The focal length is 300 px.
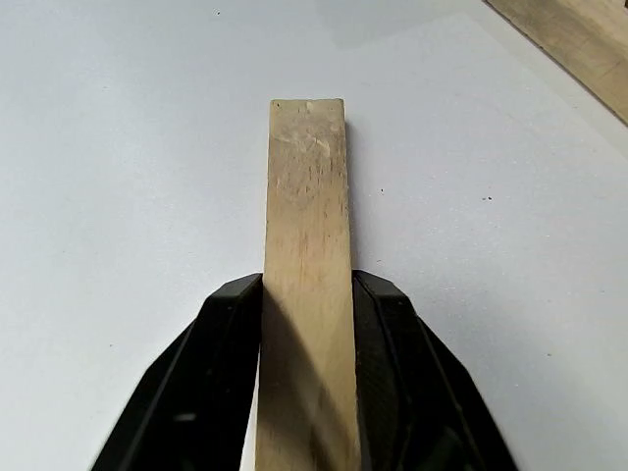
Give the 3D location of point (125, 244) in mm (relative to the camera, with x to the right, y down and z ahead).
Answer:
(-77, -5, 122)

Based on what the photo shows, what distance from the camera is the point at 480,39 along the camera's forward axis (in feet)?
0.497

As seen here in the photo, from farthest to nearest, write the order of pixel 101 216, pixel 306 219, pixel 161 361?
1. pixel 101 216
2. pixel 306 219
3. pixel 161 361

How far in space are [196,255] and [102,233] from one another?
0.137 ft

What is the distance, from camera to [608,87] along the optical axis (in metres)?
0.129

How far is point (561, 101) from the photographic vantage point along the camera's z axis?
0.139 meters

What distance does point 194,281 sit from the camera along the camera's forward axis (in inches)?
4.61

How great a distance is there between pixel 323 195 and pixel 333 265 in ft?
0.088

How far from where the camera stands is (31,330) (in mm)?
111

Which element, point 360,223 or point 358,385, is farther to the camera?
point 360,223

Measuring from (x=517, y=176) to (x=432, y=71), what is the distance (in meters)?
0.067

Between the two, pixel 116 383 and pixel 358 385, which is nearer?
pixel 358 385

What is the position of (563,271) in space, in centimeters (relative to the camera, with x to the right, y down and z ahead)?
(9.4, 0.5, 11.2)

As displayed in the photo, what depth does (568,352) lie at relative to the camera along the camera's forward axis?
0.103 meters

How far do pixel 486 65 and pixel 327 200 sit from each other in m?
0.118

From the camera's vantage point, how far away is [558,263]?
0.372 ft

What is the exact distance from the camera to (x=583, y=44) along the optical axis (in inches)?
5.10

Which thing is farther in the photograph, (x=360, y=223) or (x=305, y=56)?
(x=305, y=56)

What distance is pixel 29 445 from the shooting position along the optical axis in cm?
9.8

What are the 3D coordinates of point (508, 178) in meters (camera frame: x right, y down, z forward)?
(0.083, -0.033, 0.126)

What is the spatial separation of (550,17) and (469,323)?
0.147 metres

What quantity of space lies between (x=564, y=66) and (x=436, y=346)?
165 mm

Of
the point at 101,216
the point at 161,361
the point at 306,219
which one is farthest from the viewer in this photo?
the point at 101,216
